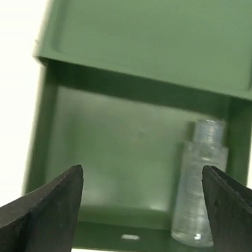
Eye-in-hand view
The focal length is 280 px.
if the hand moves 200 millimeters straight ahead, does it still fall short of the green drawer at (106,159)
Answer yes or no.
no
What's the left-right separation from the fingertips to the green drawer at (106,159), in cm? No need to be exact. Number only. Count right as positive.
-4
